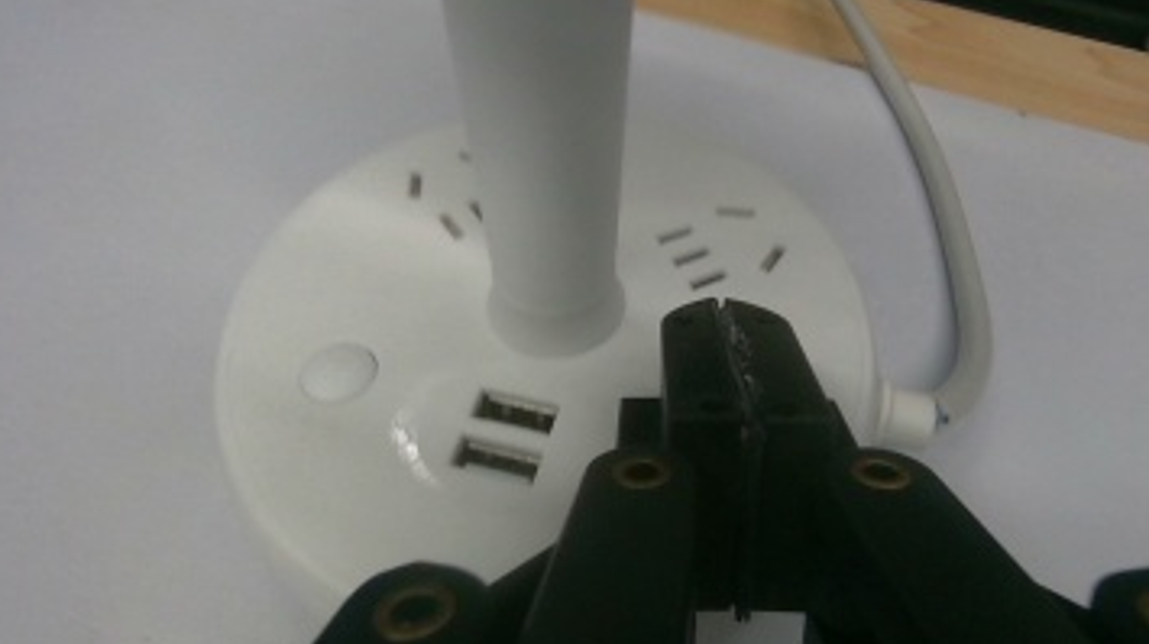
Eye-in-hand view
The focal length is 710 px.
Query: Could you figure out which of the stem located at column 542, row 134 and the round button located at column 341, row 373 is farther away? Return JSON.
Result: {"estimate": "round button"}
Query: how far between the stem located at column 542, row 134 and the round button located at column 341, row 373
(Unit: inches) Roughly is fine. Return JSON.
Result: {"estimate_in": 2}
